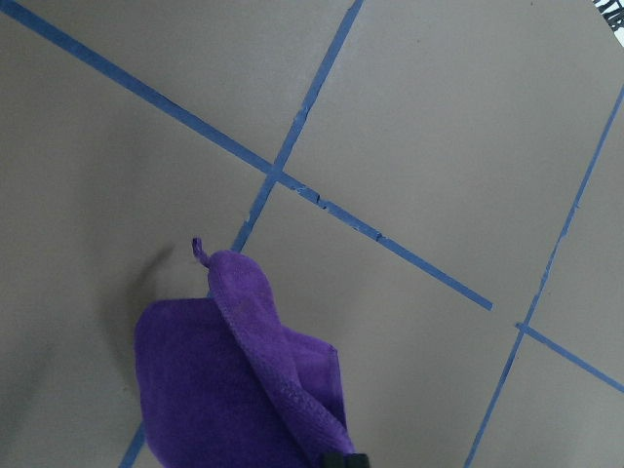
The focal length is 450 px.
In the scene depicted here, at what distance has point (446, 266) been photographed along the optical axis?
0.50 m

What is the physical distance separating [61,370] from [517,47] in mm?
546

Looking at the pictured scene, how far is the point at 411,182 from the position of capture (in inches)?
18.08

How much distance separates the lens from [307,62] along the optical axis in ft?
1.27

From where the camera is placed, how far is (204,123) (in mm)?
351

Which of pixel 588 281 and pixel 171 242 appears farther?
pixel 588 281

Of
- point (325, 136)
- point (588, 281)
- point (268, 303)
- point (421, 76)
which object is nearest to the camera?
point (268, 303)

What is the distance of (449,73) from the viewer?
0.47m

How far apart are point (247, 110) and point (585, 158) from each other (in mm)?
474

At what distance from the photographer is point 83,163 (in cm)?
31.5

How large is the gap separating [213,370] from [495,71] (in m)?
0.44

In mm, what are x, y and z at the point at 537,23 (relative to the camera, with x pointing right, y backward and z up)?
(260, -522, 246)

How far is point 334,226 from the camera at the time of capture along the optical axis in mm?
421

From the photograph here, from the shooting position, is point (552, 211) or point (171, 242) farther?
point (552, 211)

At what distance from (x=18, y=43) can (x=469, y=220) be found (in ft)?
1.43

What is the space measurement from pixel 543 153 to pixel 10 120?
21.50 inches

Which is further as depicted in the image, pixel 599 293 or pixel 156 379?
pixel 599 293

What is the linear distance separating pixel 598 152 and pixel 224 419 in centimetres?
60.9

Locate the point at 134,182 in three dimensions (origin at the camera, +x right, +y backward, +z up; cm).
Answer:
(-13.0, -33.2, 3.9)

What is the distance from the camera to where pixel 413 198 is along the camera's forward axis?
0.46m

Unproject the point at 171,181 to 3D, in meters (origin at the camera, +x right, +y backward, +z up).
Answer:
(-0.107, -0.344, 0.042)

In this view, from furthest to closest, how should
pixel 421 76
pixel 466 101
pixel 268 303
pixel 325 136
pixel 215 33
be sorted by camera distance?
pixel 466 101 > pixel 421 76 > pixel 325 136 > pixel 215 33 > pixel 268 303

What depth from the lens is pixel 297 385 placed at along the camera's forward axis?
21.7cm
